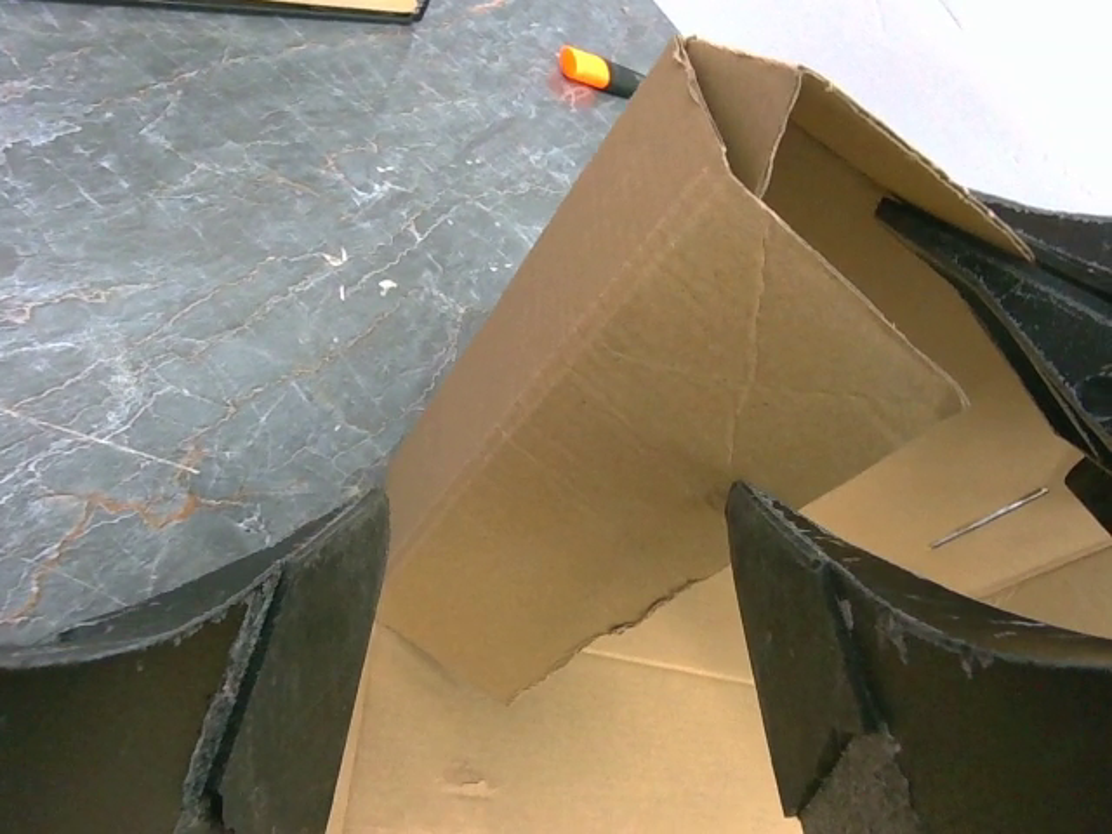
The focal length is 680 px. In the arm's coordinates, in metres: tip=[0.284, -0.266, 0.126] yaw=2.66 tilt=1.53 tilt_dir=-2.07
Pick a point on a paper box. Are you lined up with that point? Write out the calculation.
Paper box: pixel (716, 322)
Going straight down, the gripper lands at: (454, 594)
Error right in the image ~ 0.006 m
Error up in the image ~ 0.017 m
Image right, in the arm's axes = (cos(yaw), sin(yaw)) = (cos(2.66), sin(2.66)) = (-0.886, 0.463)
Image up, in the arm's axes = (-sin(yaw), cos(yaw)) = (-0.463, -0.886)
Move = error right * image right + error up * image up = 0.006 * (-0.886, 0.463) + 0.017 * (-0.463, -0.886) = (-0.013, -0.012) m
Target = tip + move = (0.284, -0.266) + (-0.013, -0.012) = (0.271, -0.278) m
Length of the move = sqrt((-0.013)**2 + (-0.012)**2) = 0.018 m
Lined up (within 0.02 m)? 0.018 < 0.02, so yes
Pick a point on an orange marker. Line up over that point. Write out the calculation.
Orange marker: pixel (584, 68)
Going straight down, the gripper lands at: (454, 594)
Error right in the image ~ 0.068 m
Error up in the image ~ 0.424 m
Image right, in the arm's axes = (cos(yaw), sin(yaw)) = (cos(2.66), sin(2.66)) = (-0.886, 0.463)
Image up, in the arm's axes = (-sin(yaw), cos(yaw)) = (-0.463, -0.886)
Move = error right * image right + error up * image up = 0.068 * (-0.886, 0.463) + 0.424 * (-0.463, -0.886) = (-0.257, -0.344) m
Target = tip + move = (0.284, -0.266) + (-0.257, -0.344) = (0.027, -0.610) m
Length of the move = sqrt((-0.257)**2 + (-0.344)**2) = 0.429 m
Lined up to begin with (within 0.02 m)? 0.429 >= 0.02, so no
